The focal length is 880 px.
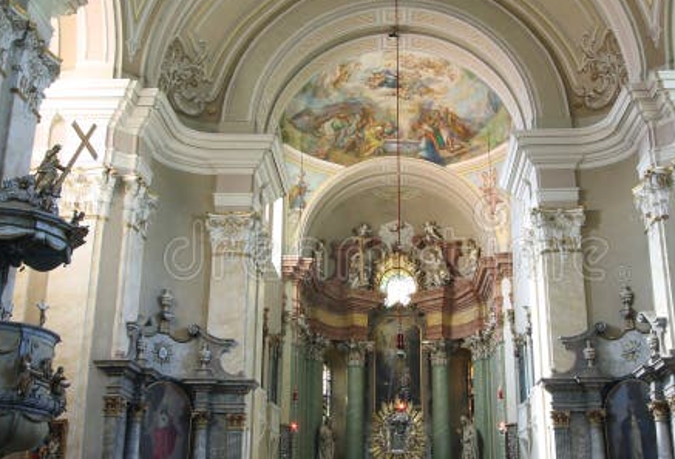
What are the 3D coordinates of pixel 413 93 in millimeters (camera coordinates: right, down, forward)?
(1871, -3336, 21450)

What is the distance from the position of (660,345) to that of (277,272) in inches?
408

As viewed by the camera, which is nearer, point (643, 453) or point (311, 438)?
point (643, 453)

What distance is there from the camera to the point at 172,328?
13.5 m

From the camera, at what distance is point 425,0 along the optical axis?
16101mm

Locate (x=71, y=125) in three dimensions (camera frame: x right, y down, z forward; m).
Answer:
(-3.64, -1.42, 12.33)

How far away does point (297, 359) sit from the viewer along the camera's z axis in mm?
22204

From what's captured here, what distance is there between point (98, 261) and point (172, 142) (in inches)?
124

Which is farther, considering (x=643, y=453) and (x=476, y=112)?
(x=476, y=112)

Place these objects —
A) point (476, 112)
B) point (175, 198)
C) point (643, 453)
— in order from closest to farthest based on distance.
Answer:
point (643, 453) → point (175, 198) → point (476, 112)

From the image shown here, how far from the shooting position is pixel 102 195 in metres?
12.0

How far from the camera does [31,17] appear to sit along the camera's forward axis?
8.40m

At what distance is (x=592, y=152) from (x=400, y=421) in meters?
10.7

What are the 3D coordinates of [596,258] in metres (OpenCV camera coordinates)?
(4.13, 0.47, 13.69)

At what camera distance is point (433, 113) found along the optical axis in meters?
22.0

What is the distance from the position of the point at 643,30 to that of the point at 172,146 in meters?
7.48

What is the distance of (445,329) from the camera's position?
24.0 m

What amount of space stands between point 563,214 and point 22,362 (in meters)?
9.35

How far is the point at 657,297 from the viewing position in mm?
11942

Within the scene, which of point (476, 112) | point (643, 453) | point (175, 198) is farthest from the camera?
point (476, 112)

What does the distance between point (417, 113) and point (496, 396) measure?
739cm

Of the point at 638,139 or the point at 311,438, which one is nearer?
the point at 638,139

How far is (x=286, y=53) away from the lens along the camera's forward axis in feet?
52.0
